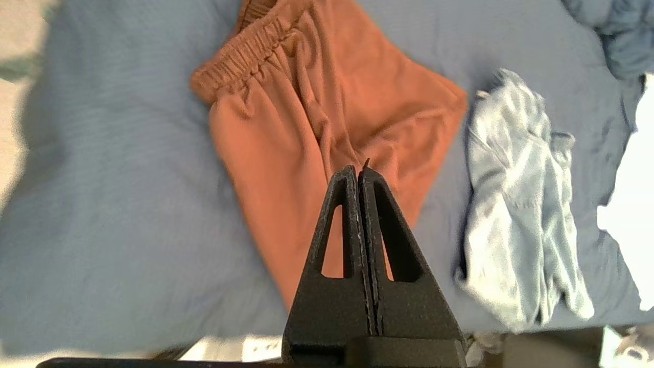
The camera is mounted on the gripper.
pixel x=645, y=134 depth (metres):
1.058
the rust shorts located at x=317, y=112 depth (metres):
0.402
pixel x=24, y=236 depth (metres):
0.295
